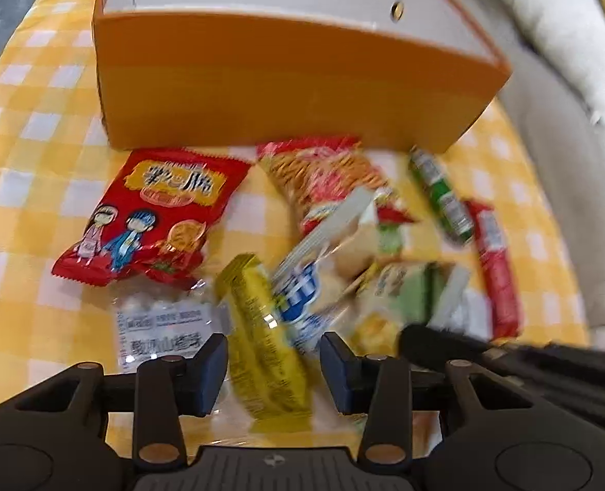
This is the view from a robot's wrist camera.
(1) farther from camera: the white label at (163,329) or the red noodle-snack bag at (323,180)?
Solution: That would be the red noodle-snack bag.
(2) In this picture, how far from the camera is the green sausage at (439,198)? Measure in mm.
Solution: About 295 mm.
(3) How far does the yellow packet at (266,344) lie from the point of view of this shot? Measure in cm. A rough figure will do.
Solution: Close to 16 cm.
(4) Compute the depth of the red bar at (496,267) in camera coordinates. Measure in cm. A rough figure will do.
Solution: It's about 28 cm away.
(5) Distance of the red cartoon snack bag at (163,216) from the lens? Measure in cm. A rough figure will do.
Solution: 20 cm or so.
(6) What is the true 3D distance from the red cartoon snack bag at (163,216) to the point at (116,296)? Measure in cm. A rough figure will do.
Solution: The distance is about 5 cm.
